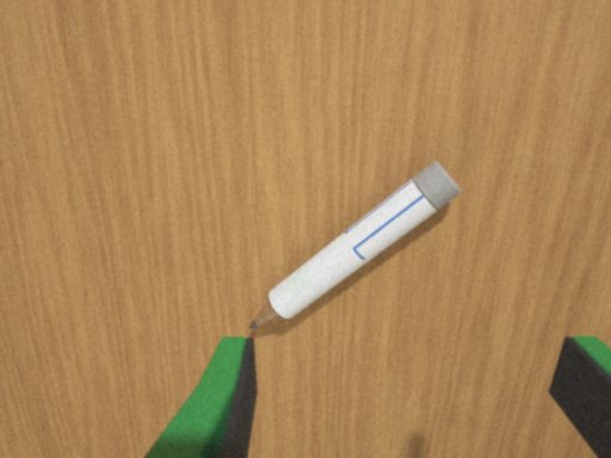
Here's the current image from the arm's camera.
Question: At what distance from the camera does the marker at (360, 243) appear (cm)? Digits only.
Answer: 16.9

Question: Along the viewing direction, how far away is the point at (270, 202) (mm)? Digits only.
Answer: 190

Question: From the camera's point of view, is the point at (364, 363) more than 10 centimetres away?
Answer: yep

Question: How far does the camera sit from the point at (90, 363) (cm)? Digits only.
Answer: 25.2

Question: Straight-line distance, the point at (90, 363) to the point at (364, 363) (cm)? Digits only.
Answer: 17.9

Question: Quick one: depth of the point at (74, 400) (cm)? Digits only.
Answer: 26.7

